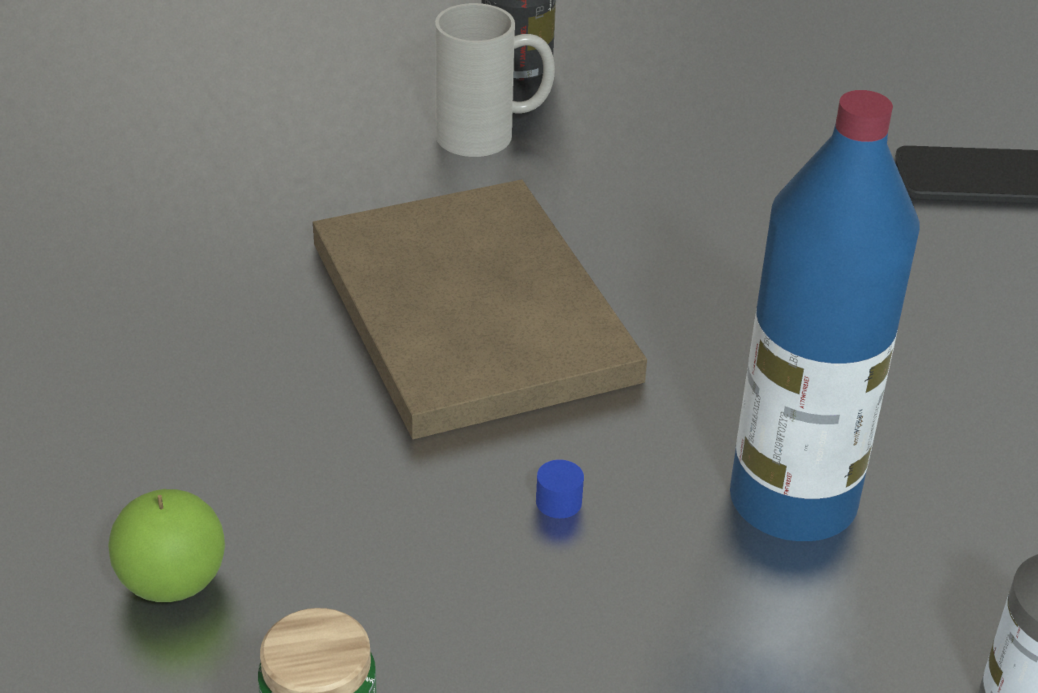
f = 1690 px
Is pixel <748, 476> nearer to the point the photo was taken from than the mug at <481, 78>?
[1] Yes
[2] No
=> 1
Is pixel <489, 380> nearer to the point the photo was taken from than the bottle at <825, 330>?
[1] No
[2] Yes
=> 1
Is the box at <474, 307> nearer to the point the photo was taken from than pixel <135, 544>?
[1] Yes
[2] No
=> 2
Is pixel <304, 617> nearer to the point the photo was taken from than the cylinder at <559, 488>?
[1] Yes
[2] No
=> 1
